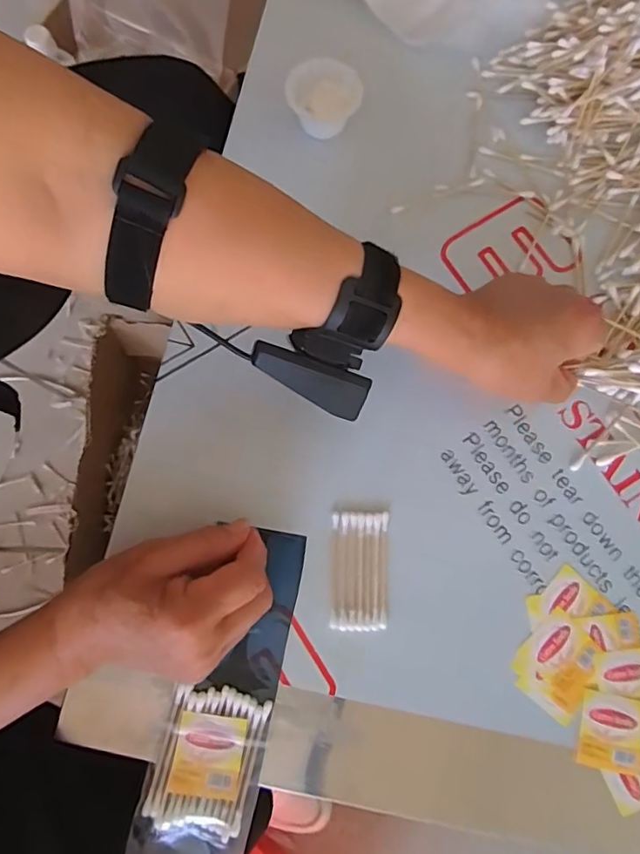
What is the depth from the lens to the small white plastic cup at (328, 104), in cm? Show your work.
Opposite edges: (324, 58), (324, 140)
Actual size across the view ~ 6.1 cm
Size in the image = 140 - 58 = 82 px
Focal length ~ 540 px
Depth = focal length * actual size / size in the image = 540 * 6.1 / 82 = 40.2 cm
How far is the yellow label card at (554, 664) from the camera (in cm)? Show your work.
Opposite edges: (583, 628), (530, 699)
Actual size across the view ~ 5.5 cm
Size in the image = sqrt((583 - 530)**2 + (699 - 628)**2) = 89 px
Depth = focal length * actual size / size in the image = 540 * 5.5 / 89 = 33.4 cm
